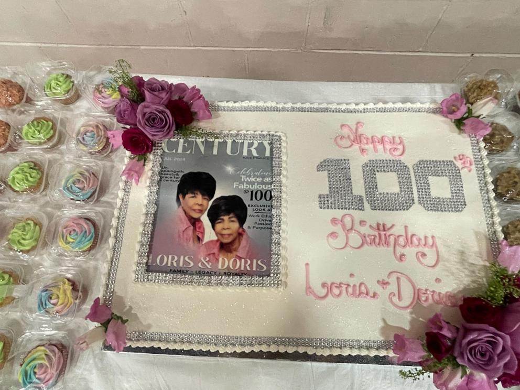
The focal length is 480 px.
<question>distance from camera to the floral arrangement on cake located at x=153, y=115? Roughly is fine. Write numbers in words.</question>
<answer>seventy-eight centimetres</answer>
<question>What distance separates the cupcake located at x=58, y=297 from the camera? Roughly is fine. Write numbers in words.</question>
<answer>seventy-four centimetres</answer>
<question>distance from camera to the rectangular cake located at x=302, y=231? Roughly is fine. Write numbers in words.</question>
<answer>seventy-six centimetres</answer>
<question>depth of the clear plastic lid located at x=53, y=297
Roughly is fine. Write numbers in words.</question>
<answer>seventy-four centimetres</answer>
